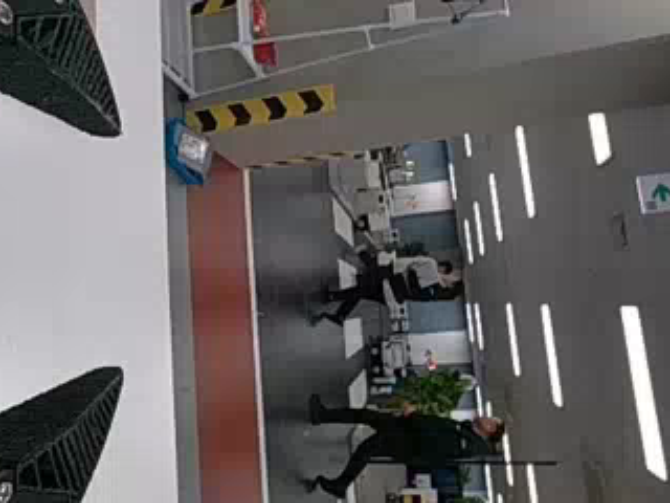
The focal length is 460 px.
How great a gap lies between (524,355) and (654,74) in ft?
20.021

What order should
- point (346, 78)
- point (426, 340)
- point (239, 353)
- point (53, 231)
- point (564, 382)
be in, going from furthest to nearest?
point (426, 340), point (564, 382), point (239, 353), point (346, 78), point (53, 231)

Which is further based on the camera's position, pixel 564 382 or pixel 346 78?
pixel 564 382

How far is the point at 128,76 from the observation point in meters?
0.493

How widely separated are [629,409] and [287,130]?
3682mm

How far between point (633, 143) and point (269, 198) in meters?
2.784

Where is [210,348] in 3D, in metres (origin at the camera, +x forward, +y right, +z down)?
(2.618, -0.734, 0.571)

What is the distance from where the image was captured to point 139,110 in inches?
19.87

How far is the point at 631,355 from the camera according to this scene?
12.158ft

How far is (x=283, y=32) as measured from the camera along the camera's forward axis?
2.295 m

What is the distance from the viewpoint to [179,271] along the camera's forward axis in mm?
2327

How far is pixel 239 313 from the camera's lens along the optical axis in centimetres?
307.5

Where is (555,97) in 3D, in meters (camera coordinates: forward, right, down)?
(2.453, 1.151, -0.807)

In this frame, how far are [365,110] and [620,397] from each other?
3528 millimetres

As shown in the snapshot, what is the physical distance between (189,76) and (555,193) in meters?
4.393

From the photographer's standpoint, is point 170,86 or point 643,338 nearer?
point 170,86

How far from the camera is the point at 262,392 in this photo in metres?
3.337

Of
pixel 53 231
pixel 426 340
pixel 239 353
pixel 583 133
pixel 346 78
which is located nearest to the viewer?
pixel 53 231

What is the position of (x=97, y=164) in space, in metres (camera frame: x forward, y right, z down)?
(0.428, -0.234, -0.085)

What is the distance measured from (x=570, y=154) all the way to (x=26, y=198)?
5135 mm

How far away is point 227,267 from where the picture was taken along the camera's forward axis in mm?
2934

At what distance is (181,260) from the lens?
236.7cm

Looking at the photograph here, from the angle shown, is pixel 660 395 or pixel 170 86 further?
pixel 660 395
